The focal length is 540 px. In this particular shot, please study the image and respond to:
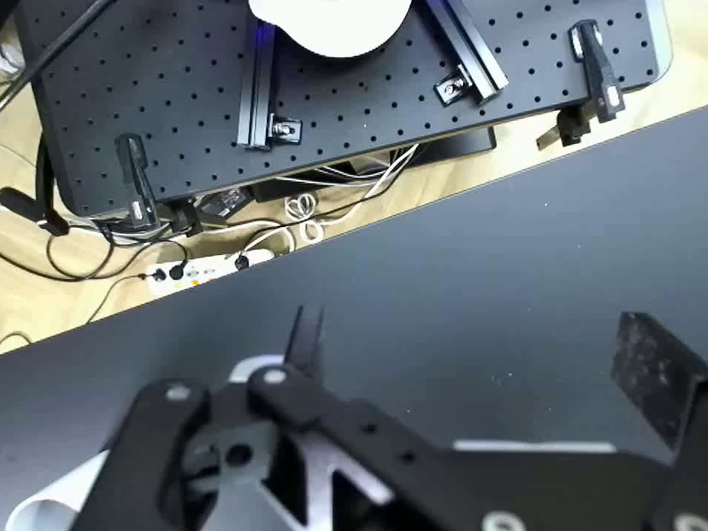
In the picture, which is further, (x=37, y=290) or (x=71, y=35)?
(x=37, y=290)

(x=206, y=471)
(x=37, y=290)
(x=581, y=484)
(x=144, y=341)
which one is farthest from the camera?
(x=37, y=290)

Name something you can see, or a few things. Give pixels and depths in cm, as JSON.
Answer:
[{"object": "perforated black board", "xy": [353, 110], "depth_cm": 60.8}]

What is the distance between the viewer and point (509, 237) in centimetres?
58.8

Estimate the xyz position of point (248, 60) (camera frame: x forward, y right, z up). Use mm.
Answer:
(606, -117, 228)

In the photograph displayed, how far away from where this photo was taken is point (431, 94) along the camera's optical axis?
599 mm

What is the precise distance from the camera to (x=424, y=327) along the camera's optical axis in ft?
1.97

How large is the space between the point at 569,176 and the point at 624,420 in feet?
0.91

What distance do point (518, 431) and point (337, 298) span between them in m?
0.25

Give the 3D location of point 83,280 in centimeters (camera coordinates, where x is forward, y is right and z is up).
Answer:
(153.0, -75.0, -4.2)

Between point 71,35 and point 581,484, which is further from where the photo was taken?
point 71,35

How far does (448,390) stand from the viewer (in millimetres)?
604

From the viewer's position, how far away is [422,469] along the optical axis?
8.1cm

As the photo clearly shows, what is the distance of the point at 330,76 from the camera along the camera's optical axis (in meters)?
0.61

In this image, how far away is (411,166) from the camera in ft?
4.64

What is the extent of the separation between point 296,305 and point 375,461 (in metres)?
0.53

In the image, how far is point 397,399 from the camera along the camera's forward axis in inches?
23.97

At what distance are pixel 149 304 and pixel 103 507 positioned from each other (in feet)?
1.89
